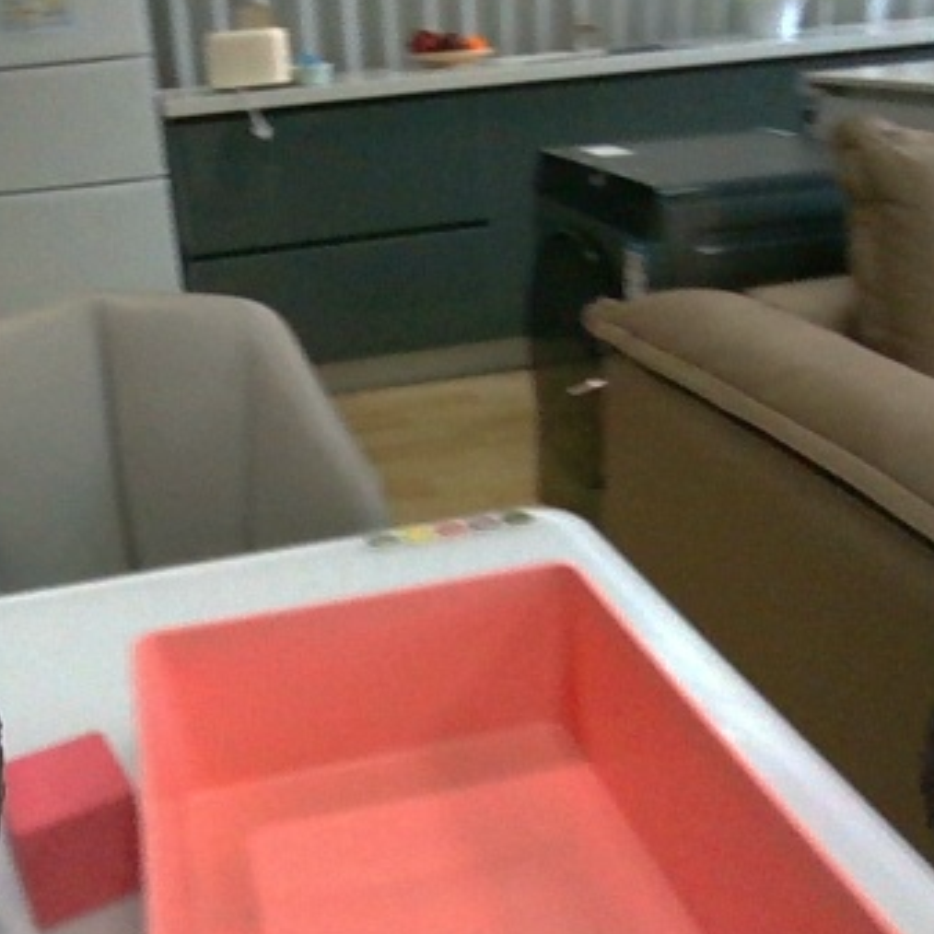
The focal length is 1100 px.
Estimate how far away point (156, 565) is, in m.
1.093
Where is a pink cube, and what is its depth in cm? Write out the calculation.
Location: (67, 794)
Opposite edges: (47, 747), (99, 905)
Size in pixels = √((99 − 47)² + (905 − 747)²) = 166 px
Physical size ≈ 8.1 cm
Distance from the camera = focal length × physical size ÷ size in pixels = 1100 × 8.1 ÷ 166 = 53.7 cm
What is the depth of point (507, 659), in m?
0.624
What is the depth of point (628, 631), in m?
0.542
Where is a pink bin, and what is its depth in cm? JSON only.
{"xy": [473, 888], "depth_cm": 53.4}
